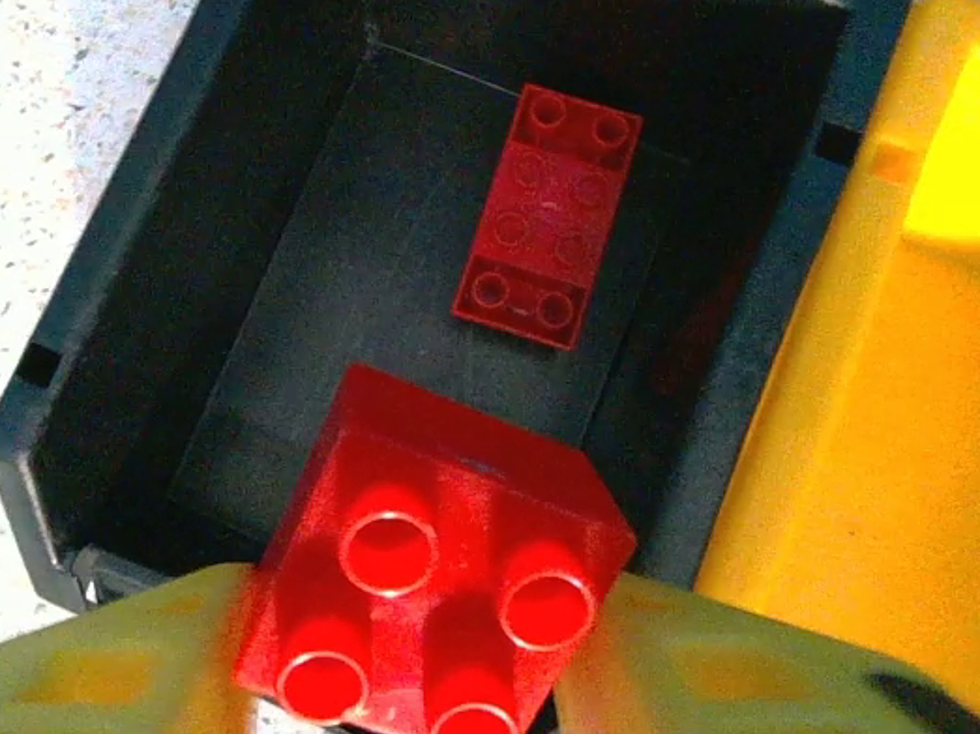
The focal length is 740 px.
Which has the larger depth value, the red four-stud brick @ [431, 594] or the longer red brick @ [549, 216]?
longer red brick
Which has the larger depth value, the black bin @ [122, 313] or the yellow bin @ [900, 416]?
yellow bin
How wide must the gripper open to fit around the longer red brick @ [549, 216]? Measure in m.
0.031
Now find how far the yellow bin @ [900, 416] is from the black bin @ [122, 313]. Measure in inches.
7.6
